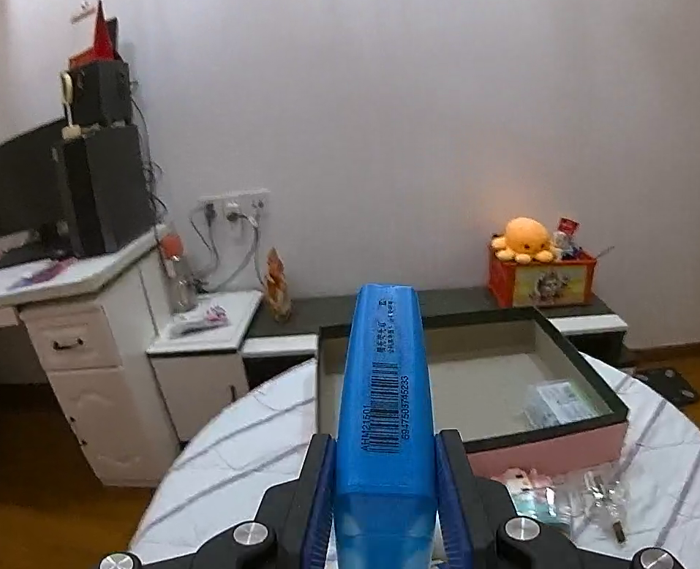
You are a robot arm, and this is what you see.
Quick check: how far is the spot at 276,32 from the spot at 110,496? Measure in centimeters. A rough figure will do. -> It's about 158 centimeters.
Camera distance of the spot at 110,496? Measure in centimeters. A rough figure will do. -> Maybe 122 centimeters.
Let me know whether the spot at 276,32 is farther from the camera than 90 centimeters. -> Yes
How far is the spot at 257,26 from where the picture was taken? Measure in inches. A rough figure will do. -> Close to 49 inches.
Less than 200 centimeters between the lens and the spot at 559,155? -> Yes
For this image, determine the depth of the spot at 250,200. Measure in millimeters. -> Close to 1454 millimeters.
